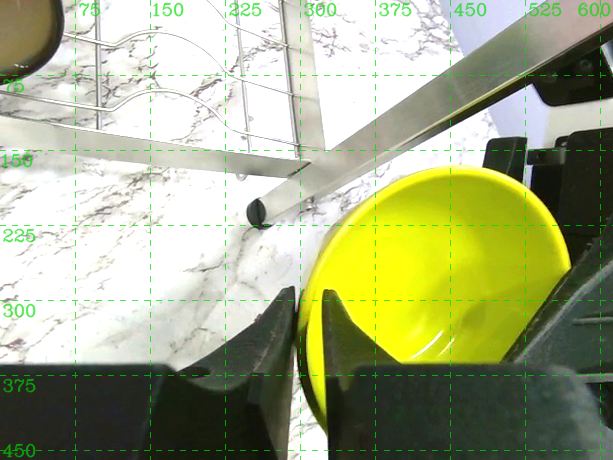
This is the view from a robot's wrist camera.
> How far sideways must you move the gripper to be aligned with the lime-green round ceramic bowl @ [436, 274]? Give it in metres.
Estimate: 0.057 m to the right.
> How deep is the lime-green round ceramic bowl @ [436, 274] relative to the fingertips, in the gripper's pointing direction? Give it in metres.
About 0.027 m along the axis.
